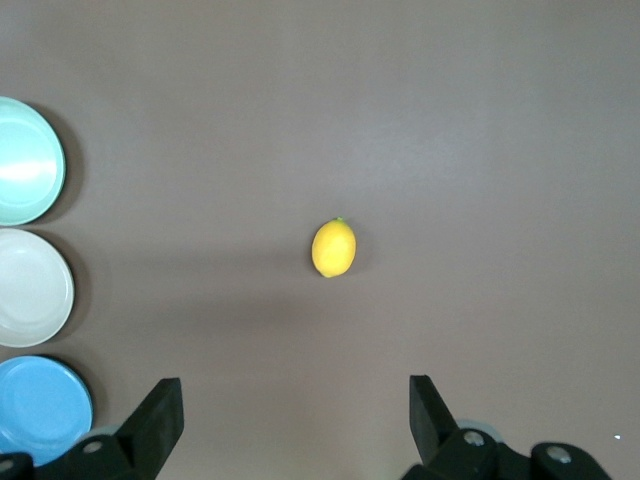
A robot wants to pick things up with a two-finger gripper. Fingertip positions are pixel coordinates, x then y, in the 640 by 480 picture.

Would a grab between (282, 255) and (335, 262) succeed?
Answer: No

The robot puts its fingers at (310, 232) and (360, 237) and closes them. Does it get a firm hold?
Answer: Yes

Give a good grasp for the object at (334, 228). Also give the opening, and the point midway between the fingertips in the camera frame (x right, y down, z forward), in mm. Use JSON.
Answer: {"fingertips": [[307, 246], [361, 246]], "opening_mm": 83, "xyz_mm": [18, 8, 600]}

